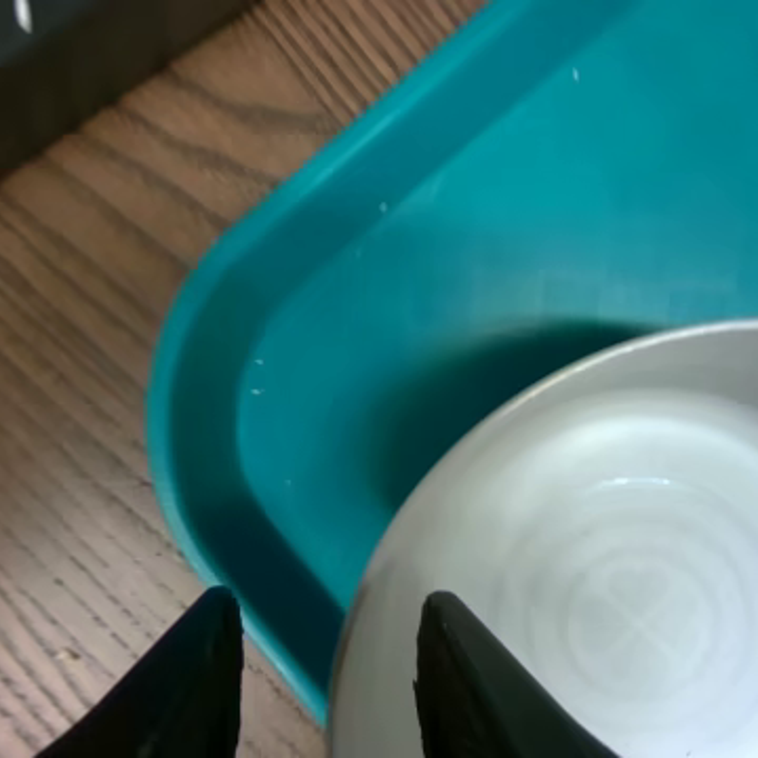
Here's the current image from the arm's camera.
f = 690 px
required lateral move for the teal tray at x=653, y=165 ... Right.
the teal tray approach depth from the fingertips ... 7 centimeters.
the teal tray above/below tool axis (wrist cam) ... Up: 5 centimeters.
